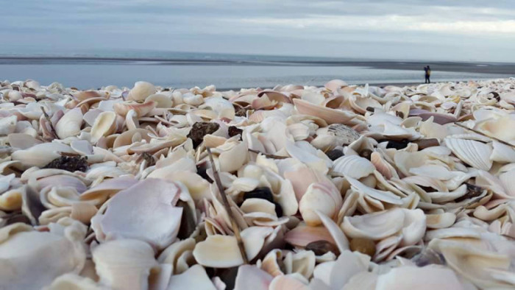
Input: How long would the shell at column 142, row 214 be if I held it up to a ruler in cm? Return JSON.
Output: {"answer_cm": 5.8}
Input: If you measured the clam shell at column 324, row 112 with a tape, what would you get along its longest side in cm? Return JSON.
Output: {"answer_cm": 5.3}
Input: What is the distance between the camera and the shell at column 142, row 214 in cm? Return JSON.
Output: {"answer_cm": 42.9}
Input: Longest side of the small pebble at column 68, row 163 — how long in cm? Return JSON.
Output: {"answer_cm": 3.1}
